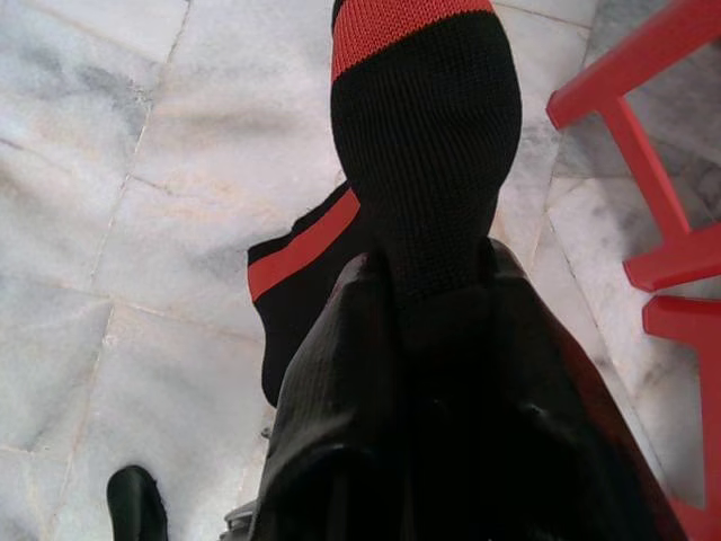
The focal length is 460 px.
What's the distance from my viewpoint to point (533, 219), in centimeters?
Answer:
74.8
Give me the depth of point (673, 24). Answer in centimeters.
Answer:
52.5
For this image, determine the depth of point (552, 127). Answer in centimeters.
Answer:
75.5
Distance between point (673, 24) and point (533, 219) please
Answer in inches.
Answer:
12.3
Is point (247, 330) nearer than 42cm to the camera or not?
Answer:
no
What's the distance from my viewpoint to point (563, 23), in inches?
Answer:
29.2
